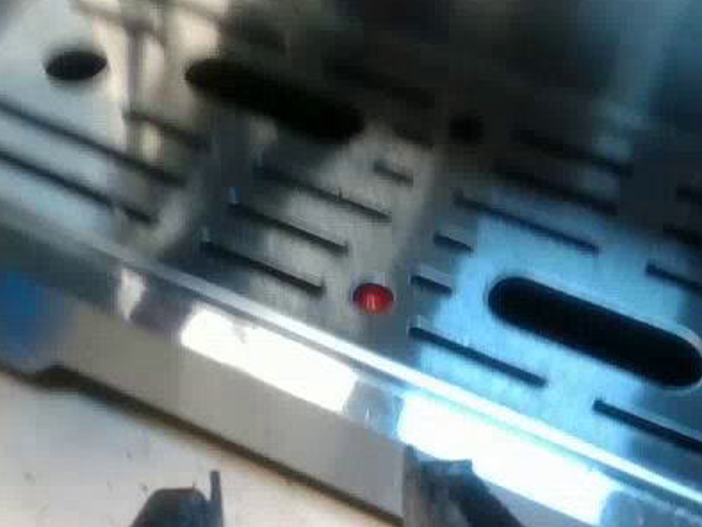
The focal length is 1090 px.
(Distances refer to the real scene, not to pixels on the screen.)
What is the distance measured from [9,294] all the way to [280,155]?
8.4 centimetres

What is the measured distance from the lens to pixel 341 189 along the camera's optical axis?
0.30 meters

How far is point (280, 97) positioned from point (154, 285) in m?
0.08

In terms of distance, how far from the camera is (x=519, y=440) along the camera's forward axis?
260 millimetres

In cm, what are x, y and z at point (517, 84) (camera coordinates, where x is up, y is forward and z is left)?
(5.4, 33.6, -5.0)

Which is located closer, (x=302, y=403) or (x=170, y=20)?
(x=302, y=403)

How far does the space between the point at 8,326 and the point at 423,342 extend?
0.12m

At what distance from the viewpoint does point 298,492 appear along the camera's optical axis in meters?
0.31

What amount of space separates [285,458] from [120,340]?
5.3cm

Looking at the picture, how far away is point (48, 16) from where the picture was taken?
34.1 cm

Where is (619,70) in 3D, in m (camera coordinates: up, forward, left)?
(0.055, 0.324, -0.077)

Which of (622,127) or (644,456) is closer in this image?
(644,456)

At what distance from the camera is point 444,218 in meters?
0.30

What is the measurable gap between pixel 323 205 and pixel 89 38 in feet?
0.31

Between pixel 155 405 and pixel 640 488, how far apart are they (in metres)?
0.13

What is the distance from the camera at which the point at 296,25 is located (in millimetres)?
344

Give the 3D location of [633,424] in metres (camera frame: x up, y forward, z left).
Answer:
(-0.039, 0.267, -0.068)

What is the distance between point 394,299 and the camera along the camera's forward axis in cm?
28.1

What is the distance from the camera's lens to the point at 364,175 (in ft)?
1.01

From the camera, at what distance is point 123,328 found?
0.909ft

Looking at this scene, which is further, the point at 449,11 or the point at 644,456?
the point at 449,11
